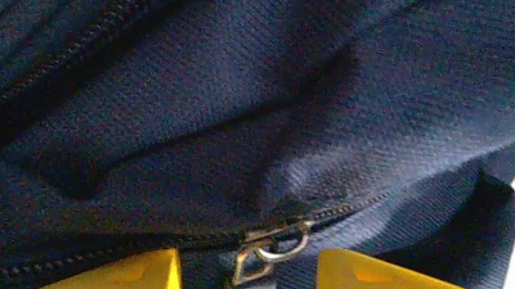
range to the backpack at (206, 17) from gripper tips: 4.9 cm
